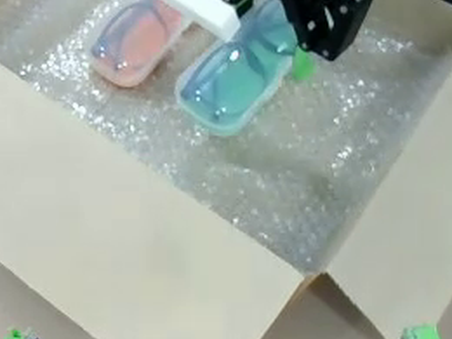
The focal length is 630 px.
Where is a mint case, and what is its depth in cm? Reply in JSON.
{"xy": [230, 79], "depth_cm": 47.1}
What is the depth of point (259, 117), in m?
0.527
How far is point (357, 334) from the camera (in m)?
0.474
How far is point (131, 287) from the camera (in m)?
0.428
